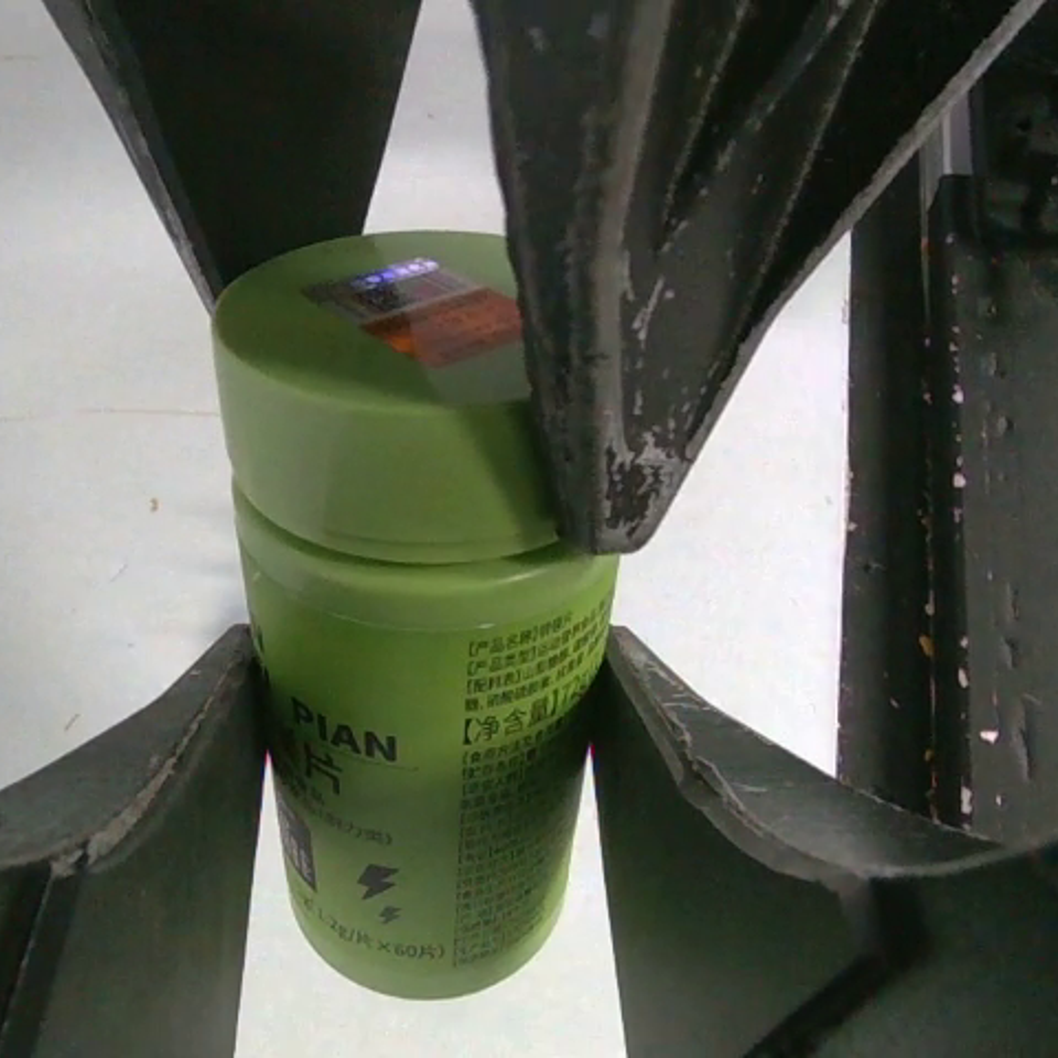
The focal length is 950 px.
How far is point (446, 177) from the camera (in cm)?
39.3
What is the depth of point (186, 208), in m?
0.107
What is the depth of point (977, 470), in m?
0.310
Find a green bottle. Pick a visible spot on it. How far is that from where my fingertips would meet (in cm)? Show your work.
Where the fingertips would meet: pixel (441, 651), depth: about 14.9 cm
Green bottle: pixel (428, 607), depth: about 10.0 cm
Ahead = object depth - fingertip depth = 10.0 - 14.9 = -4.9 cm
Right of the fingertips: about -0.1 cm
Down from the fingertips: about -1.1 cm
Straight-line distance = sqrt(ahead^2 + right^2 + down^2) = sqrt((-4.9)^2 + (-0.1)^2 + (-1.1)^2) = 5.0 cm
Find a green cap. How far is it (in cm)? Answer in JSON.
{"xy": [364, 329], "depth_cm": 10.1}
